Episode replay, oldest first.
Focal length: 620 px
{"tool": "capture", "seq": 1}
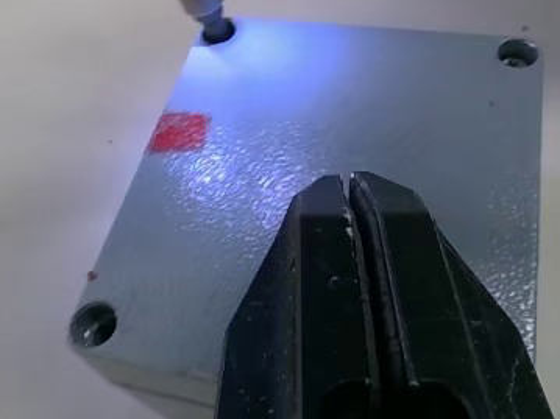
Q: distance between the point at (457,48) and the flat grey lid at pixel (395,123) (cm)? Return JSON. {"estimate_cm": 2.2}
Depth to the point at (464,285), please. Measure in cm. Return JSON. {"estimate_cm": 7.0}
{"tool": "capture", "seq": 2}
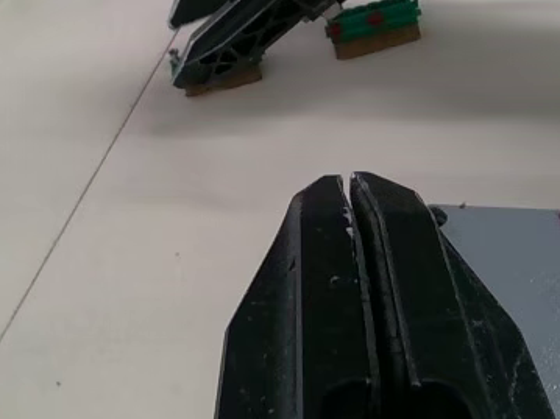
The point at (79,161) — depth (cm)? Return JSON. {"estimate_cm": 29.6}
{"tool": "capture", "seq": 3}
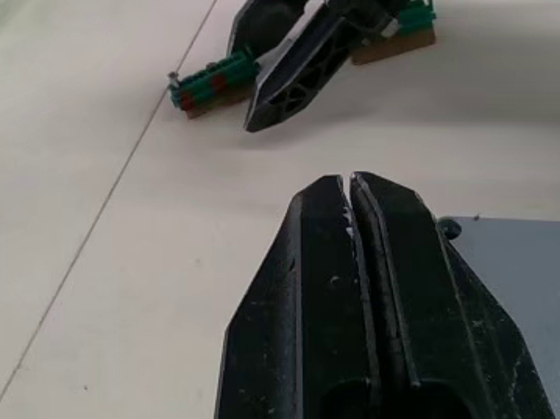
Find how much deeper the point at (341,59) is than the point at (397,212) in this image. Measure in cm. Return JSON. {"estimate_cm": 17.7}
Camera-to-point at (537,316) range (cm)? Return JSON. {"estimate_cm": 14.8}
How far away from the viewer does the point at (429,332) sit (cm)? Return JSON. {"estimate_cm": 6.2}
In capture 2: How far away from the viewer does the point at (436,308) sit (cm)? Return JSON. {"estimate_cm": 6.4}
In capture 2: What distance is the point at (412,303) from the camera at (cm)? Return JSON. {"estimate_cm": 6.4}
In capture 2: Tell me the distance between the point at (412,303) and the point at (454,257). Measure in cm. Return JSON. {"estimate_cm": 1.1}
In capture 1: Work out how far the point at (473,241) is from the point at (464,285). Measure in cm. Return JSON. {"estimate_cm": 2.7}
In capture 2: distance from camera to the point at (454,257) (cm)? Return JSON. {"estimate_cm": 7.2}
